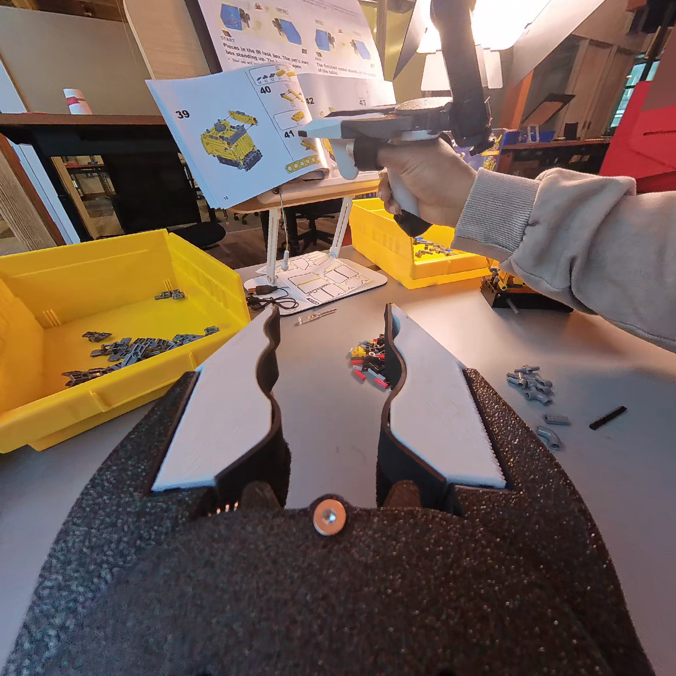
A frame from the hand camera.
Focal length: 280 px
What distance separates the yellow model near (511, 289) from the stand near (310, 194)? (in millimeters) 308 mm
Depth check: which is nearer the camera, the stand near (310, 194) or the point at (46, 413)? the point at (46, 413)
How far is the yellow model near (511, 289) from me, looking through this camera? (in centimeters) 40.0 cm
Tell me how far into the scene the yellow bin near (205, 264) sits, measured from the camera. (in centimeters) 35.0 cm
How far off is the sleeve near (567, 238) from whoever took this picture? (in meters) 0.261 m
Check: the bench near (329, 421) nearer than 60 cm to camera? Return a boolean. true
